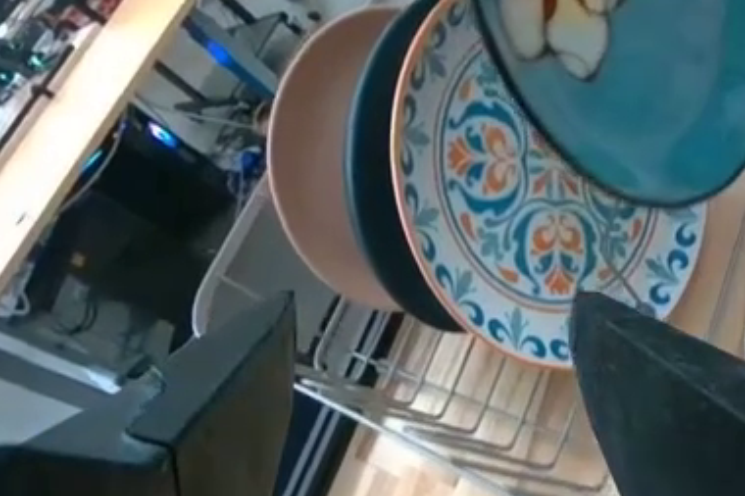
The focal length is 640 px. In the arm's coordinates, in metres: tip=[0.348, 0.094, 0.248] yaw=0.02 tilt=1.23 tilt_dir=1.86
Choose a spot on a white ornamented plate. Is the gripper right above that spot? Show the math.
White ornamented plate: pixel (549, 220)
Where the gripper would land: below the image
Gap right in the image ≈ -0.025 m
Gap up in the image ≈ 0.159 m
Image right, in the arm's axes = (cos(yaw), sin(yaw)) = (cos(0.02), sin(0.02)) = (1.000, 0.020)
Image up, in the arm's axes = (-sin(yaw), cos(yaw)) = (-0.020, 1.000)
Move = gap right × image right + gap up × image up = -0.025 × (1.000, 0.020) + 0.159 × (-0.020, 1.000) = (-0.028, 0.159) m
Target = tip + move = (0.348, 0.094) + (-0.028, 0.159) = (0.320, 0.253) m
Length of the move = √((-0.028)² + 0.159²) = 0.161 m
Lined up (within 0.02 m)? 0.161 ≥ 0.02, so no
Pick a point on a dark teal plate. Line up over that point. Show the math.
Dark teal plate: pixel (377, 144)
Where the gripper would land: below the image
Gap right in the image ≈ -0.068 m
Gap up in the image ≈ 0.165 m
Image right, in the arm's axes = (cos(yaw), sin(yaw)) = (cos(0.02), sin(0.02)) = (1.000, 0.020)
Image up, in the arm's axes = (-sin(yaw), cos(yaw)) = (-0.020, 1.000)
Move = gap right × image right + gap up × image up = -0.068 × (1.000, 0.020) + 0.165 × (-0.020, 1.000) = (-0.071, 0.164) m
Target = tip + move = (0.348, 0.094) + (-0.071, 0.164) = (0.277, 0.258) m
Length of the move = √((-0.071)² + 0.164²) = 0.179 m
Lined up before moving (within 0.02 m)? 0.179 ≥ 0.02, so no
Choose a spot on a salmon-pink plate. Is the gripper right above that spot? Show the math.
Salmon-pink plate: pixel (318, 161)
Where the gripper would land: below the image
Gap right in the image ≈ -0.128 m
Gap up in the image ≈ 0.217 m
Image right, in the arm's axes = (cos(yaw), sin(yaw)) = (cos(0.02), sin(0.02)) = (1.000, 0.020)
Image up, in the arm's axes = (-sin(yaw), cos(yaw)) = (-0.020, 1.000)
Move = gap right × image right + gap up × image up = -0.128 × (1.000, 0.020) + 0.217 × (-0.020, 1.000) = (-0.132, 0.214) m
Target = tip + move = (0.348, 0.094) + (-0.132, 0.214) = (0.216, 0.308) m
Length of the move = √((-0.132)² + 0.214²) = 0.251 m
Lined up (within 0.02 m)? 0.251 ≥ 0.02, so no
